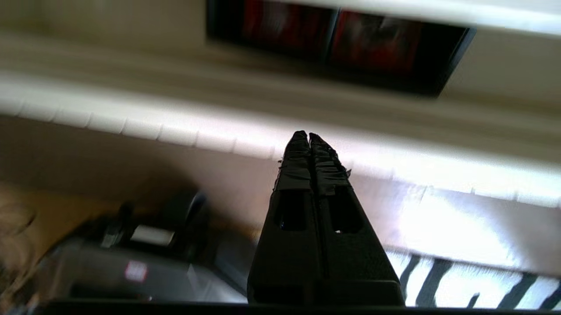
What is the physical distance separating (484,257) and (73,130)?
39.38 inches

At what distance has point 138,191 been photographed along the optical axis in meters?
0.676

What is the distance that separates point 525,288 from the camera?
0.637m

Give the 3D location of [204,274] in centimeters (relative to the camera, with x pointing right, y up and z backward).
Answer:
(-12.1, -18.2, -44.2)

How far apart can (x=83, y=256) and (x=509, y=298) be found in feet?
2.923

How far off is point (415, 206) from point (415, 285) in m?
0.218

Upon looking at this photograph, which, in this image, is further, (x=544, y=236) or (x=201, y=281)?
(x=544, y=236)

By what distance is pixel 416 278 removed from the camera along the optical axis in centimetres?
68.3

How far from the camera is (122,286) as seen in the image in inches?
17.86

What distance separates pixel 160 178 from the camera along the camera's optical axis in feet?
2.215

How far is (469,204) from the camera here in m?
0.609

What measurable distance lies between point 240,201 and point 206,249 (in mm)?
191

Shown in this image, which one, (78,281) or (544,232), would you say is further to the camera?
(544,232)

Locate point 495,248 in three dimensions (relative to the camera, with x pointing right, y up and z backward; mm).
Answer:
(483, -204, -629)

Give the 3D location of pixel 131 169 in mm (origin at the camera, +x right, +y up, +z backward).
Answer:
(-363, -28, -675)

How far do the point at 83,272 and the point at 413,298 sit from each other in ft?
2.329

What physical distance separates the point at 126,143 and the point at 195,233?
11.77 inches

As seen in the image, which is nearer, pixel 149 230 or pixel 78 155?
pixel 149 230

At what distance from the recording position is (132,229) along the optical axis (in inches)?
19.94

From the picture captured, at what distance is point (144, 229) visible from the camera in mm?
511

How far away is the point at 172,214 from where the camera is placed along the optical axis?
57.0 centimetres
